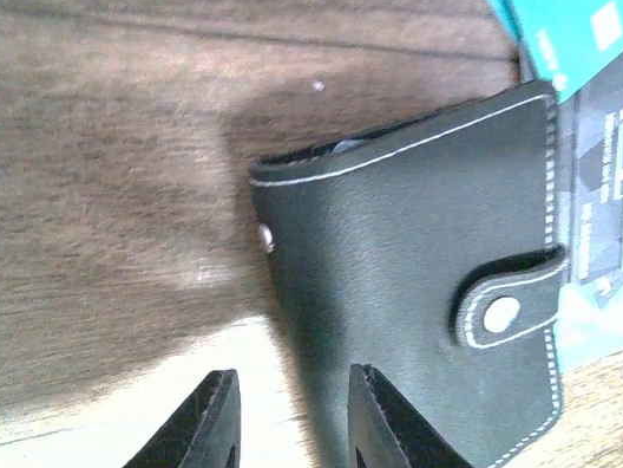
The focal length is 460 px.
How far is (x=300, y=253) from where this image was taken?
3.83 inches

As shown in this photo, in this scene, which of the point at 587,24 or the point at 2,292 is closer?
the point at 2,292

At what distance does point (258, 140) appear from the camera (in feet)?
0.338

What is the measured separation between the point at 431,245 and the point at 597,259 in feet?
0.312

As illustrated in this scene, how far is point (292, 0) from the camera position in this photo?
3.86 inches

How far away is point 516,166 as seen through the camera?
109 mm

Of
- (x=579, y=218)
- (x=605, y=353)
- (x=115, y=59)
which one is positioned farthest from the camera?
(x=605, y=353)

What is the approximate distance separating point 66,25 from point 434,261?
0.292 feet

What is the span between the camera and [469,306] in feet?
0.366

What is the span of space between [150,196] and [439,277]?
0.221 feet

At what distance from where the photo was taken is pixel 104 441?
0.347 feet

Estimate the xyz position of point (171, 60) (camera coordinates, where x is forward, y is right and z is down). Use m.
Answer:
(0.091, -0.028, -0.035)

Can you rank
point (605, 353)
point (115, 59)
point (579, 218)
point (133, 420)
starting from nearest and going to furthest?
1. point (115, 59)
2. point (133, 420)
3. point (579, 218)
4. point (605, 353)

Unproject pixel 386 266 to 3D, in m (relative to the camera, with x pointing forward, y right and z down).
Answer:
(0.102, 0.016, 0.007)

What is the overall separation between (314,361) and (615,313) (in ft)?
0.449

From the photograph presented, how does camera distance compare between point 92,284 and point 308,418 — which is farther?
point 308,418

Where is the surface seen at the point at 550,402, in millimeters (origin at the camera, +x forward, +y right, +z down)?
(142, 72, 51)

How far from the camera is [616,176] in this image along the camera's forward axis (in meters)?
0.156

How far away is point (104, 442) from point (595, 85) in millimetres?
167

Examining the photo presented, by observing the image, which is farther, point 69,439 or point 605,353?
point 605,353

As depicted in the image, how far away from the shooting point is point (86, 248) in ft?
0.305

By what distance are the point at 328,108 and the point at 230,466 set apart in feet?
0.263

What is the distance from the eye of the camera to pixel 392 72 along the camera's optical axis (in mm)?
113
